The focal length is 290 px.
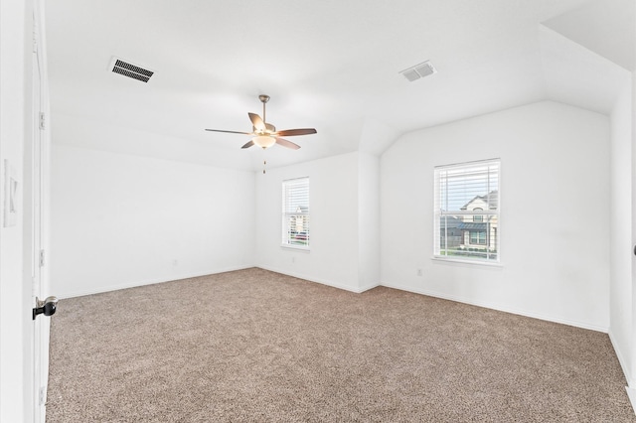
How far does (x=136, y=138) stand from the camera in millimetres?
4859

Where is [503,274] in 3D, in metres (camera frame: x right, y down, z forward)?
(2.47, 0.84, 3.89)

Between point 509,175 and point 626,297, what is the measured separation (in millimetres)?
1854

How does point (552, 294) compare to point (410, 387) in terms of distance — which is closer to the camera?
point (410, 387)

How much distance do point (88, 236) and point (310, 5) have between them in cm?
489

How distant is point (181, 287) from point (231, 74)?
149 inches

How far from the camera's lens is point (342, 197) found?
201 inches

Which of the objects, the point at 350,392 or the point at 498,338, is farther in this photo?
the point at 498,338

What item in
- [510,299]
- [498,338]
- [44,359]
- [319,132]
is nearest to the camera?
[44,359]

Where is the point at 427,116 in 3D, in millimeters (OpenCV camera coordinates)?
(1554, -1343, 4121)

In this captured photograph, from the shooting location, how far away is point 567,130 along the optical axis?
3438mm

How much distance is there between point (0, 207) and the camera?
0.60 metres

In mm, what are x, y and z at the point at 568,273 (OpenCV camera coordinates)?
(2948, 730, 3422)

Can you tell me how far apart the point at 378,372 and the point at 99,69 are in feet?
12.5

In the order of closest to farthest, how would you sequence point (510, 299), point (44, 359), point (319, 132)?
1. point (44, 359)
2. point (510, 299)
3. point (319, 132)

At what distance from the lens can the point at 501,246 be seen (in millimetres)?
3914

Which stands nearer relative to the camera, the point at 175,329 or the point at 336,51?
the point at 336,51

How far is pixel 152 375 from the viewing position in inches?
93.2

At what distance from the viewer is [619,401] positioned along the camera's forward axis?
2.06m

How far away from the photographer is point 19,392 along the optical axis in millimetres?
743

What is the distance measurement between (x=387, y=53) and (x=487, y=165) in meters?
2.43

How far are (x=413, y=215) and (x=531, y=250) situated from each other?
161 cm

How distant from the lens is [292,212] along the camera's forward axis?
245 inches
